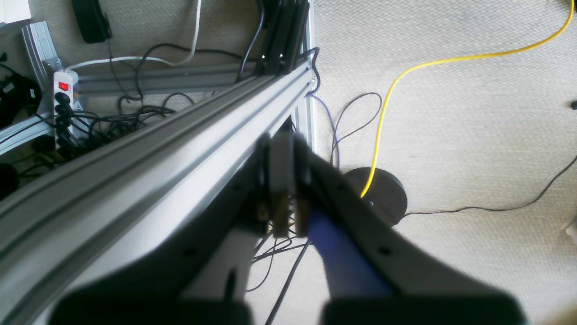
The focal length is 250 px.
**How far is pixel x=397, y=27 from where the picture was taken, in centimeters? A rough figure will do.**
Looks like 53 centimeters.

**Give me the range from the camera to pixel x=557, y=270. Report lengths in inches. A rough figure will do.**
Depth: 30 inches.

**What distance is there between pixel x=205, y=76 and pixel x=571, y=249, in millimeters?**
Somewhere around 1169 millimeters.

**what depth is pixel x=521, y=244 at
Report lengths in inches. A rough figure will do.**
It's about 29 inches away.

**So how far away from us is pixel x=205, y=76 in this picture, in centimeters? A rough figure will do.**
69 centimeters.

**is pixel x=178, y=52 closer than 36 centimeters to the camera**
No.

